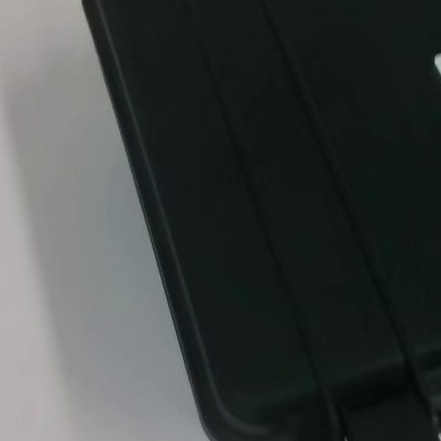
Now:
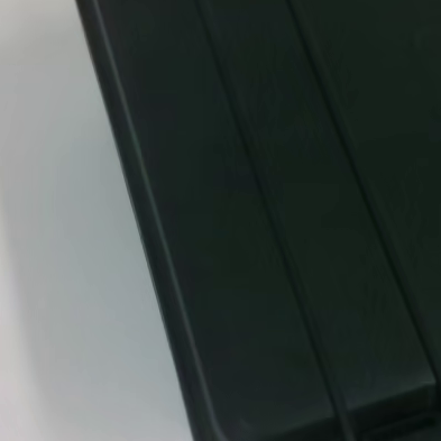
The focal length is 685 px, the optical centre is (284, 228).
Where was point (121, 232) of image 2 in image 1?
[135, 248]
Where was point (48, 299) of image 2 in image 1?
[71, 308]
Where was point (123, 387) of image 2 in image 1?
[139, 387]
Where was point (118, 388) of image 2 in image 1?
[134, 388]
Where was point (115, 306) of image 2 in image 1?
[130, 314]
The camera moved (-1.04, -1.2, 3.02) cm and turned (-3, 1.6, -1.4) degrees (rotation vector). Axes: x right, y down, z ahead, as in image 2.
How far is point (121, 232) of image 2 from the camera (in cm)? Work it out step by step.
Match in image 1: (135, 248)
Lens distortion: small
With the camera's turn undone = (135, 248) rotated by (3, -1.6, 1.4) degrees = (115, 208)
Shift in y = 208 - 232 = -24 px
Pixels from centre = 208 - 228 = -20 px
Depth = (focal length · move down - pixels from centre · move ahead) / shift = (685 · (-1.2) - (-20) · 3.02) / (-24) = (-822 - (-60.4)) / (-24) = -761.6 / (-24) = 31.7 cm
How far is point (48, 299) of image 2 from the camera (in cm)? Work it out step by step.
Match in image 1: (71, 308)
Lens distortion: small
With the camera's turn undone = (71, 308) rotated by (3, -1.6, 1.4) degrees = (49, 267)
Shift in y = 267 - 299 = -32 px
Pixels from centre = 267 - 228 = 39 px
Depth = (focal length · move down - pixels from centre · move ahead) / shift = (685 · (-1.2) - 39 · 3.02) / (-32) = (-822 - 117.78) / (-32) = -939.78 / (-32) = 29.4 cm
